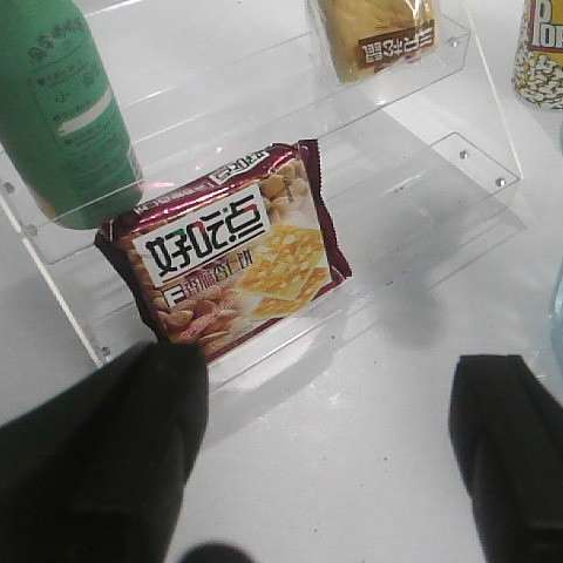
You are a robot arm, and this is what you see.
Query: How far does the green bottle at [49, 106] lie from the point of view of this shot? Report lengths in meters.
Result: 0.288m
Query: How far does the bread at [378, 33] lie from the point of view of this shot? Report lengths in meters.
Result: 0.403m
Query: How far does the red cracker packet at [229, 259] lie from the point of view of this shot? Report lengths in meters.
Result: 0.360m
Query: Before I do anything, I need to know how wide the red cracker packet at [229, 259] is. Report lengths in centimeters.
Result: 13.5cm
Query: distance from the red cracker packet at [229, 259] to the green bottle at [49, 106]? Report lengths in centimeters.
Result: 12.9cm
